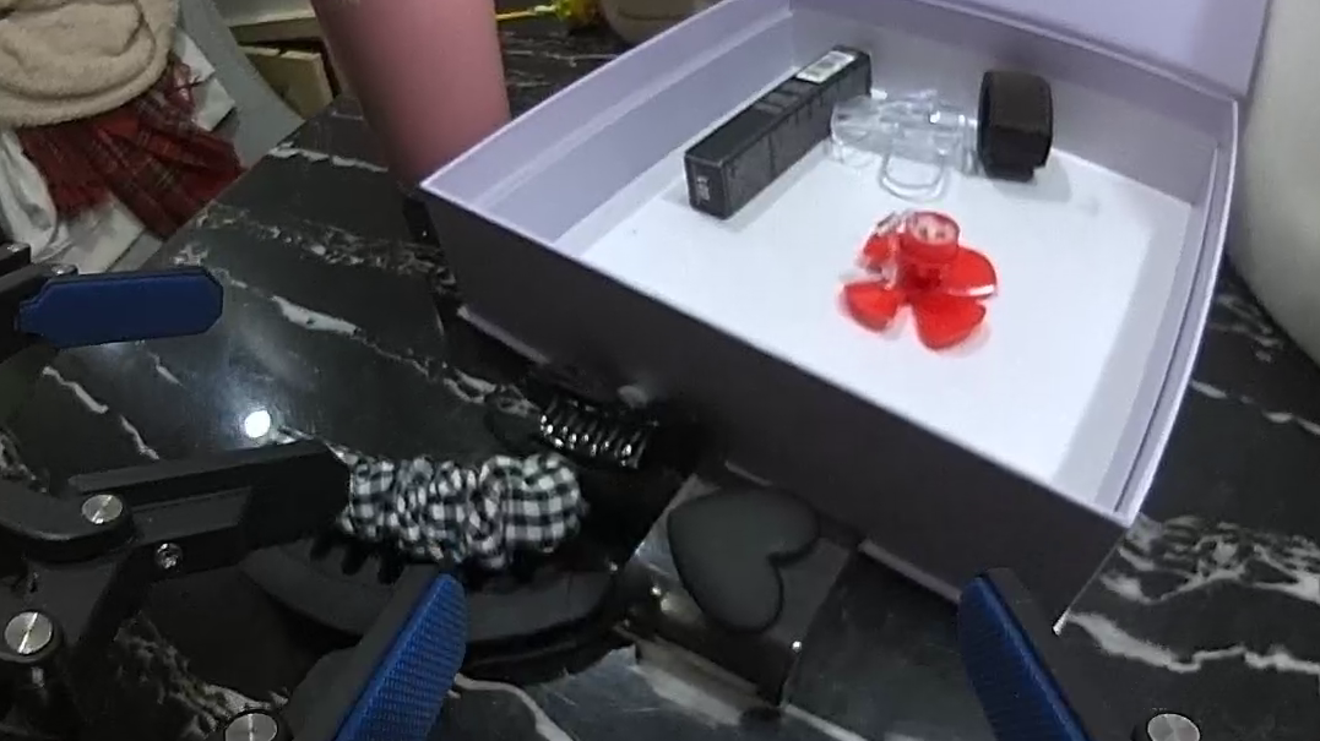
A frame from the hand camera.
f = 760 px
- Which statement about distance from the camera is false: the checked fabric bow @ <472, 500> is nearer or the black tube @ <772, 126> is nearer?
Options: the black tube is nearer | the checked fabric bow is nearer
- the black tube is nearer
- Which object has less sideways clearance from the picture's left border, the black tube @ <772, 126> or the checked fabric bow @ <472, 500>?
Options: the black tube | the checked fabric bow
- the checked fabric bow
- To find the checked fabric bow @ <472, 500> in the image after spotting the red flower clip @ <919, 279>, should I look right or left?
Options: right | left
- left
- Is the claim 'the black tube @ <772, 126> is nearer the camera than the checked fabric bow @ <472, 500>' false?
Options: yes | no
- yes
- If objects were handed over in order from the top of the image to the bottom, which of the red flower clip @ <919, 279> or the black tube @ <772, 126> would be handed over last?
Options: the black tube | the red flower clip
- the red flower clip
